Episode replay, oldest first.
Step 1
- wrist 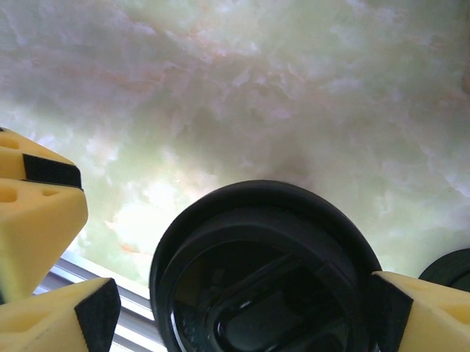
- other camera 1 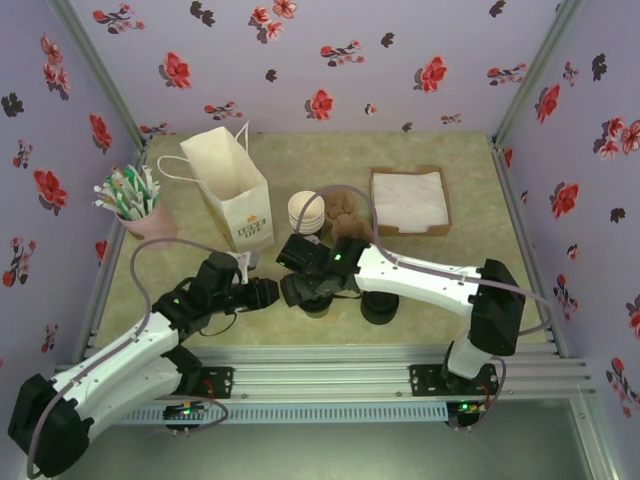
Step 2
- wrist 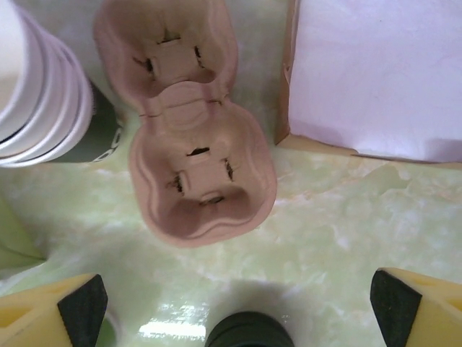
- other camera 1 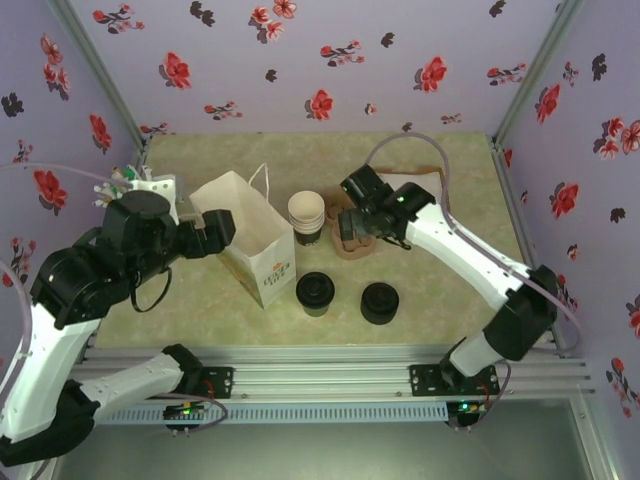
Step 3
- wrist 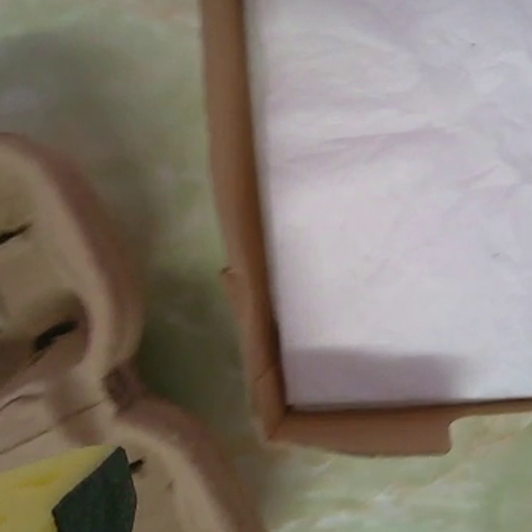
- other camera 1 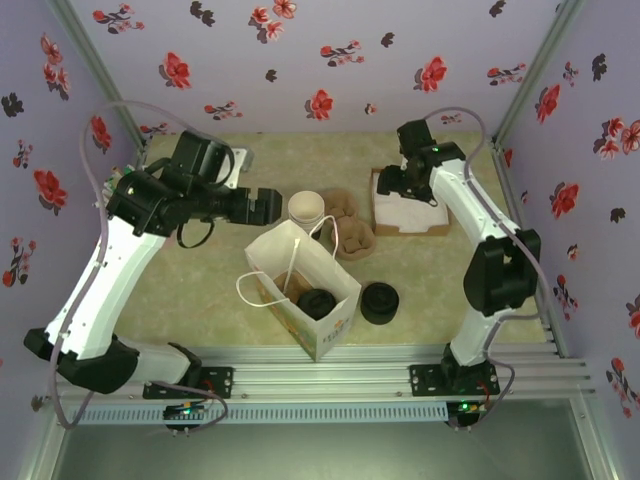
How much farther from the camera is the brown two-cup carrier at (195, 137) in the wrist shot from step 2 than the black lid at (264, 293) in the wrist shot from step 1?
0.135 m
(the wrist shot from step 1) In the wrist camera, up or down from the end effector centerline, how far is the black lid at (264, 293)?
down 0.005 m
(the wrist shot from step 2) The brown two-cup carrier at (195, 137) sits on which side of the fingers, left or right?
left
